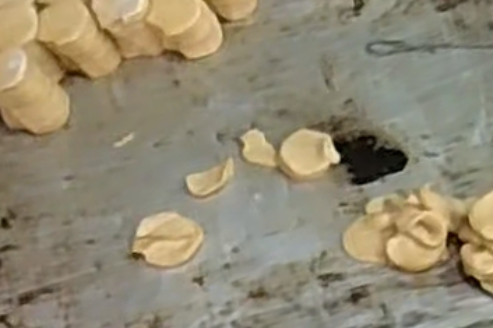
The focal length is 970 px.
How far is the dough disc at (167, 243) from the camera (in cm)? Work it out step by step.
Edges: (132, 240), (204, 239)
Real size ≈ 3.7 cm
Size in pixels = √((204 − 132)² + (240 − 239)²) = 72 px
Distance = focal length × real size / size in pixels = 970 × 3.7 / 72 = 49.8 cm
